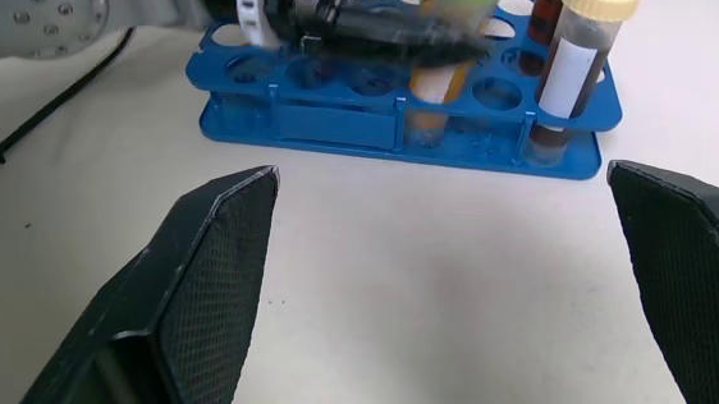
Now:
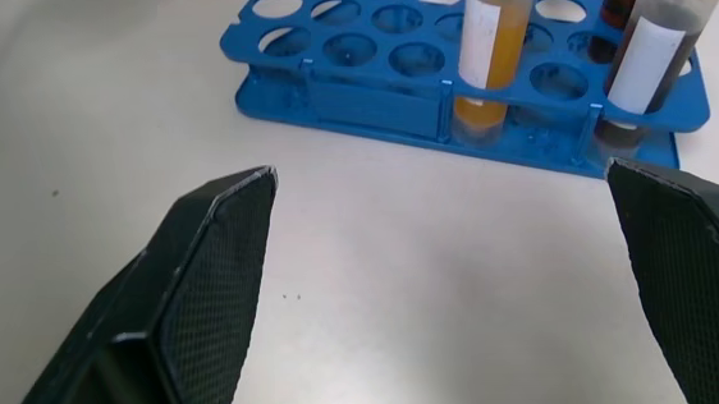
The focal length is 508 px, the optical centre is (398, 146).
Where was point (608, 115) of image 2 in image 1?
[540, 121]
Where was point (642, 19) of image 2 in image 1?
[563, 40]
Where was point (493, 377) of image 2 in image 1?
[461, 353]
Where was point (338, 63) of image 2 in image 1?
[299, 86]
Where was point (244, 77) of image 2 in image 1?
[206, 103]
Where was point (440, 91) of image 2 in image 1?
[395, 107]
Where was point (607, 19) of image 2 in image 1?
[533, 36]
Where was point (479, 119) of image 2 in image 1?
[429, 130]
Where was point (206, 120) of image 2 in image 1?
[173, 146]
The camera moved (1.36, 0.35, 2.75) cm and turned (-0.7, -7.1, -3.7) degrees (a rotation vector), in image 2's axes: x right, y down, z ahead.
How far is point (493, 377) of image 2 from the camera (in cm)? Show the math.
In image 1: (461, 353)
Lens distortion: small
Without the rotation = (461, 353) rotated by (0.7, 7.1, 3.7) degrees = (512, 356)
Shift in y = 356 - 377 = -21 px
Pixels from centre = 356 - 146 = 210 px
Depth = (focal length × move down - pixels from centre × move ahead) / shift = (508 × 0.35 - 210 × 2.75) / (-21) = (177.8 - 577.5) / (-21) = -399.7 / (-21) = 19.0 cm
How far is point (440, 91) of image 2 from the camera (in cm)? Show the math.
In image 1: (395, 107)
Lens distortion: small
Without the rotation = (395, 107) rotated by (0.7, 7.1, 3.7) degrees = (461, 102)
Shift in x = 461 - 440 = 21 px
Pixels from centre = 461 - 398 = 63 px
Depth = (focal length × move right - pixels from centre × move ahead) / shift = (508 × 1.36 - 63 × 2.75) / 21 = (690.88 - 173.25) / 21 = 517.63 / 21 = 24.6 cm
